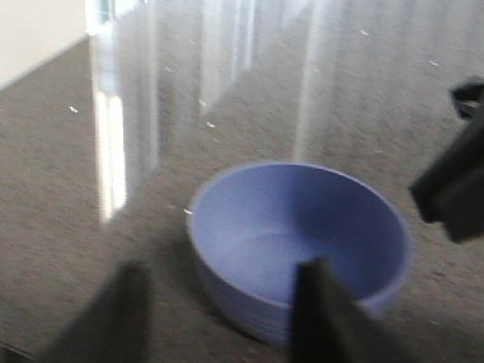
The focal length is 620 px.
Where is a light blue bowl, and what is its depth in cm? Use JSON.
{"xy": [264, 217], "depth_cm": 48.0}
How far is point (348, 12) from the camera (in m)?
0.953
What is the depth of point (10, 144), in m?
0.598
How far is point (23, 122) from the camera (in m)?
0.631
